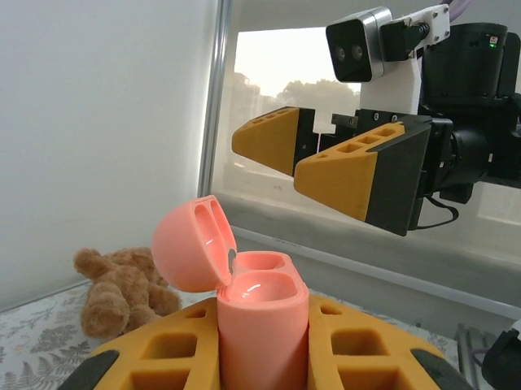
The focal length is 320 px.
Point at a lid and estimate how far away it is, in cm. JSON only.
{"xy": [192, 240], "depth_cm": 6.4}
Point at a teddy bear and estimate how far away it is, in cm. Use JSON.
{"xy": [138, 286], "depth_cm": 57.3}
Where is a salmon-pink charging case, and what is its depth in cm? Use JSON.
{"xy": [263, 298], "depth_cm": 7.0}
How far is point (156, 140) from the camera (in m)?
0.85
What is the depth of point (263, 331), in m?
0.06
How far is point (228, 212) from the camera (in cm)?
104.3
